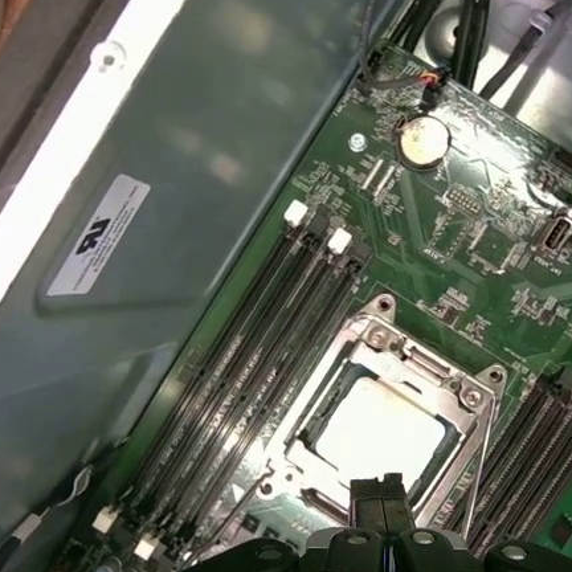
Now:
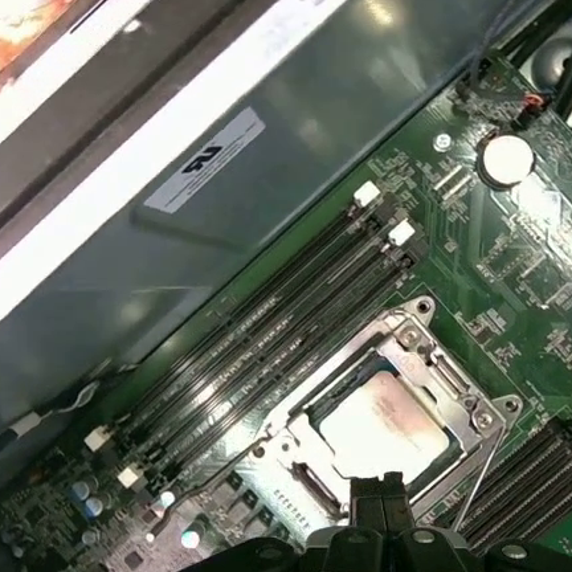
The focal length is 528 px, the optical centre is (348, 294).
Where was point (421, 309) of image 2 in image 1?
[382, 307]
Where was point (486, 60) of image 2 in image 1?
[375, 52]
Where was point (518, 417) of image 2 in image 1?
[505, 385]
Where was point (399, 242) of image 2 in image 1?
[340, 250]
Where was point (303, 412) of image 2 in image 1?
[297, 438]
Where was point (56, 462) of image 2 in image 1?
[74, 554]
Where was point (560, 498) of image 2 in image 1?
[568, 452]
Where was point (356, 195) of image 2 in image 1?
[287, 216]
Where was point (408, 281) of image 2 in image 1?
[362, 284]
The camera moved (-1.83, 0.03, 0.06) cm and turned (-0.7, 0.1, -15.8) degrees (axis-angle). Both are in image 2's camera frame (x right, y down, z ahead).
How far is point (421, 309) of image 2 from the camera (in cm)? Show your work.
Match in image 1: (382, 307)
Lens distortion: small
Corrected for the turn = (382, 307) rotated by (0.7, -0.1, 15.8) degrees = (377, 309)
Shift in x = 377 - 421 = -44 px
Pixels from centre = 377 - 348 = 29 px
Depth = (focal length × move right - pixels from centre × move ahead) / shift = (528 × (-1.83) - 29 × 0.06) / (-44) = (-966.24 - 1.74) / (-44) = -967.98 / (-44) = 22.0 cm
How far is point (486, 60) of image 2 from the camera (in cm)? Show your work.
Match in image 1: (375, 52)
Lens distortion: small
Corrected for the turn = (375, 52) rotated by (0.7, -0.1, 15.8) degrees = (440, 61)
Shift in x = 440 - 486 = -46 px
Pixels from centre = 440 - 348 = 92 px
Depth = (focal length × move right - pixels from centre × move ahead) / shift = (528 × (-1.83) - 92 × 0.06) / (-46) = (-966.24 - 5.52) / (-46) = -971.76 / (-46) = 21.1 cm
